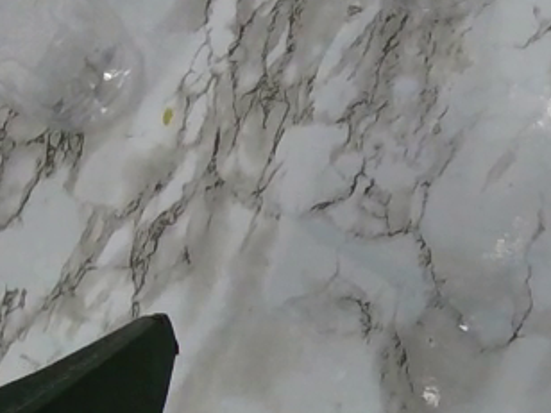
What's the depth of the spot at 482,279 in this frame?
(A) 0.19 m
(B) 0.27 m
B
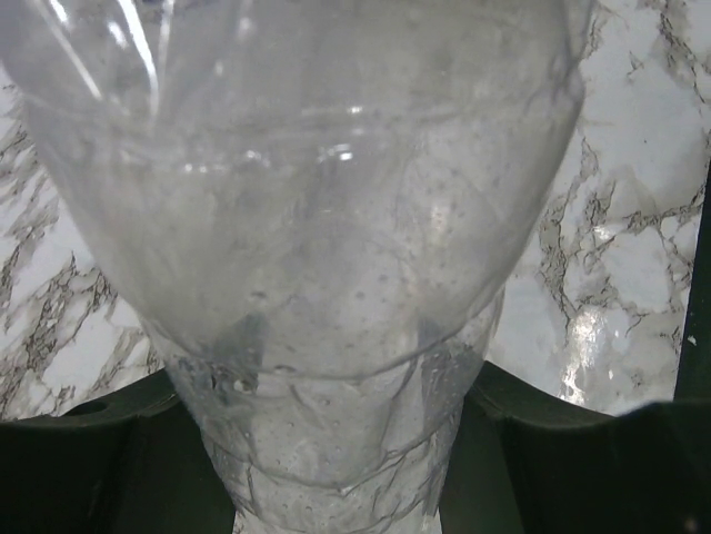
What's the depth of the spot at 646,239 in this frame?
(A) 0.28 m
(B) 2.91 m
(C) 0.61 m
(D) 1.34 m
A
